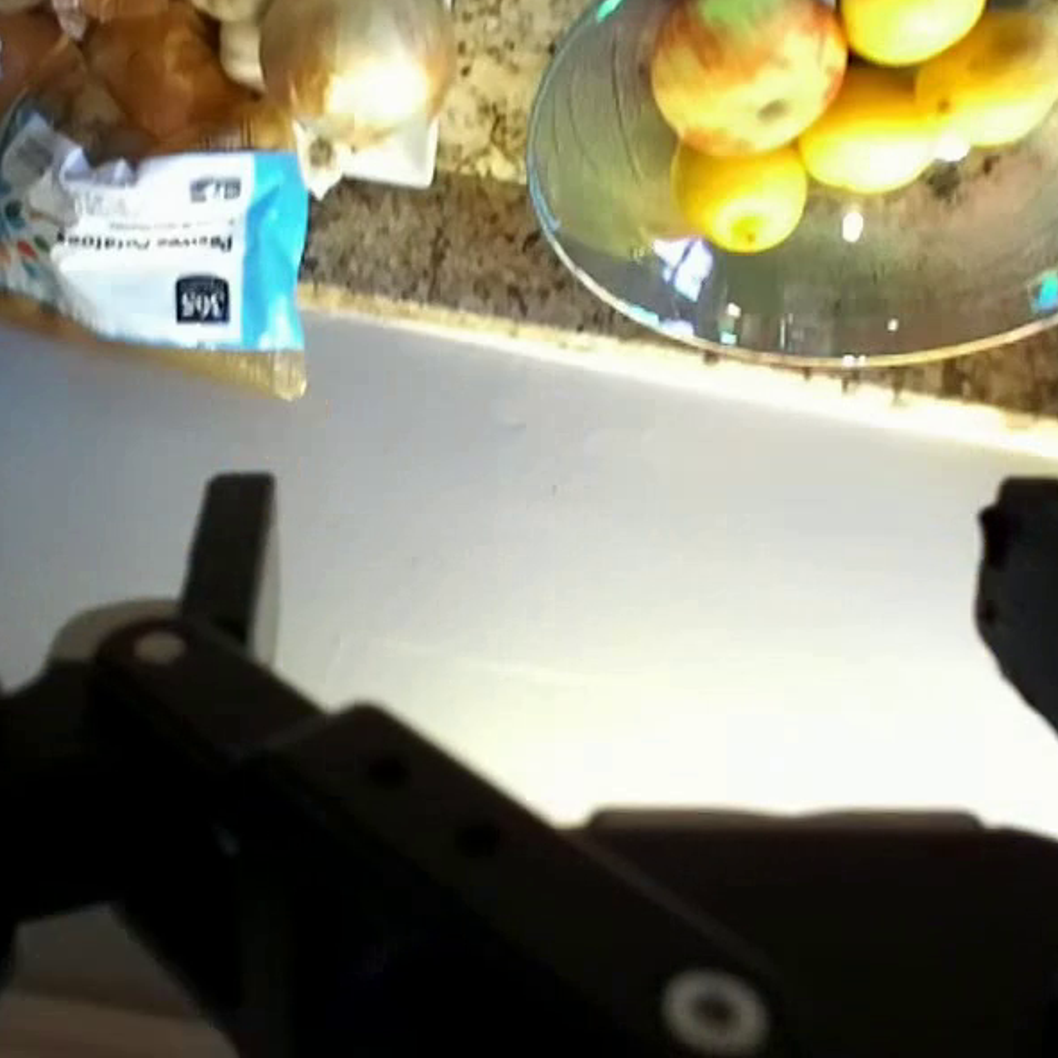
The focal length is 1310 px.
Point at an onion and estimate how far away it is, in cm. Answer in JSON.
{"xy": [355, 22], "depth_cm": 57.1}
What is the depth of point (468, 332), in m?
0.714
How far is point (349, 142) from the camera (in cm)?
62.2
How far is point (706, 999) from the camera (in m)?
0.070
